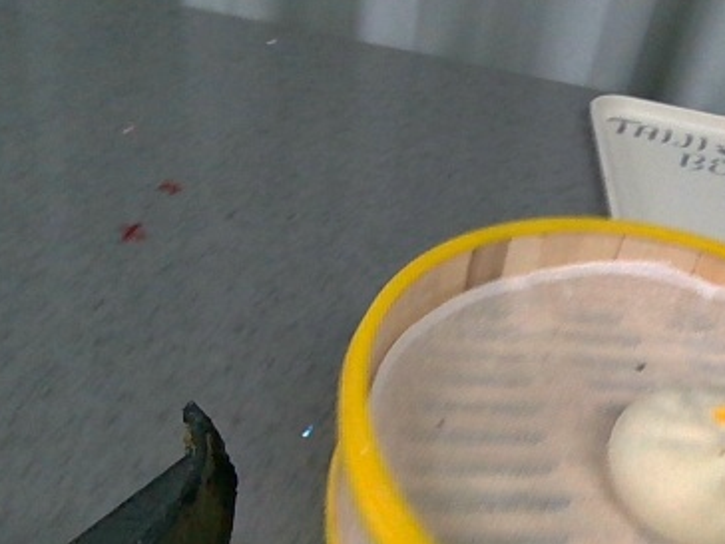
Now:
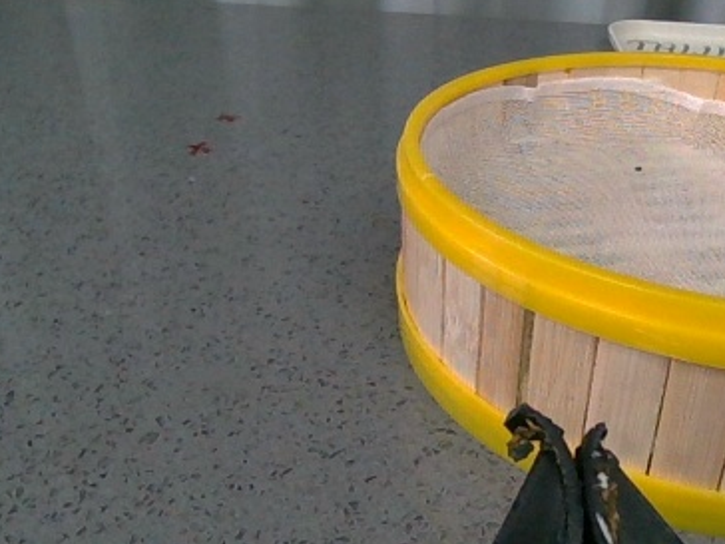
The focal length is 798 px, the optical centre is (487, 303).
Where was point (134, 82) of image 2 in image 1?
[75, 119]
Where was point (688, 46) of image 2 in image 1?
[670, 133]
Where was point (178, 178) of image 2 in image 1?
[104, 276]
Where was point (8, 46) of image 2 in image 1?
out of view
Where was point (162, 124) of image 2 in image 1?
[97, 189]
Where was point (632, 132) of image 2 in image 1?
[599, 301]
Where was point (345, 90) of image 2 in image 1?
[305, 156]
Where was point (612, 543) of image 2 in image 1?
on the gripper
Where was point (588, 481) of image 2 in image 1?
on the gripper
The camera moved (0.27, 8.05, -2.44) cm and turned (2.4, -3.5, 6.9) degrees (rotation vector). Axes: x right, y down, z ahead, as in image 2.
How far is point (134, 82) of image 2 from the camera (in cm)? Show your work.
In image 1: (75, 119)
Lens distortion: small
With the camera's turn undone = (75, 119) rotated by (-2.4, 3.5, -6.9) degrees = (121, 205)
Disparity in y = 205 - 82 = 123 px
Pixels from centre = 205 - 303 = -98 px
Depth = (focal length * move down - pixels from centre * move ahead) / disparity = (798 * 8.05 - (-98) * (-2.44)) / 123 = (6423.9 - 239.12) / 123 = 6184.78 / 123 = 50.3 cm
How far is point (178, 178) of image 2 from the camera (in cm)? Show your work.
In image 1: (104, 276)
Lens distortion: small
With the camera's turn undone = (104, 276) rotated by (-2.4, 3.5, -6.9) degrees = (164, 352)
Disparity in y = 352 - 178 = 174 px
Pixels from centre = 352 - 303 = 49 px
Depth = (focal length * move down - pixels from centre * move ahead) / disparity = (798 * 8.05 - 49 * (-2.44)) / 174 = (6423.9 - (-119.56)) / 174 = 6543.46 / 174 = 37.6 cm
